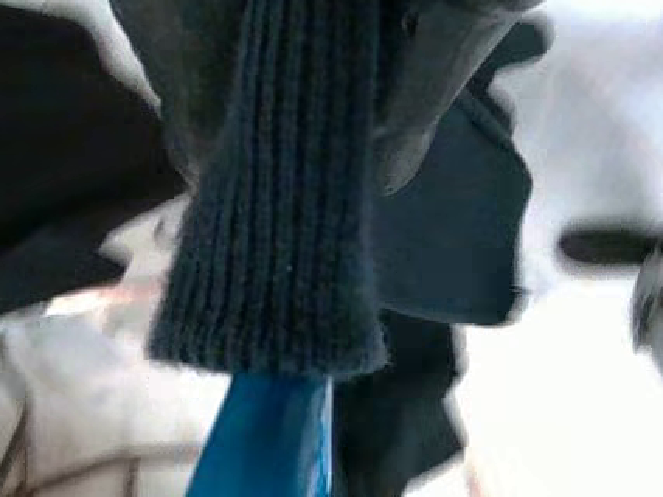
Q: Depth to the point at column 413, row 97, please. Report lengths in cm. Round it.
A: Depth: 7 cm.
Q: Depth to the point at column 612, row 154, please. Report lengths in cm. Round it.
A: Depth: 79 cm.
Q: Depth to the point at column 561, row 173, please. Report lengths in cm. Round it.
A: Depth: 81 cm.
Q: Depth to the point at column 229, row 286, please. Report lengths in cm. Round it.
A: Depth: 6 cm.
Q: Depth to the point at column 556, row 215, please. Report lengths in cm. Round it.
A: Depth: 82 cm.
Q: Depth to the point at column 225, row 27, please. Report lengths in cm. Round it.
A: Depth: 6 cm.
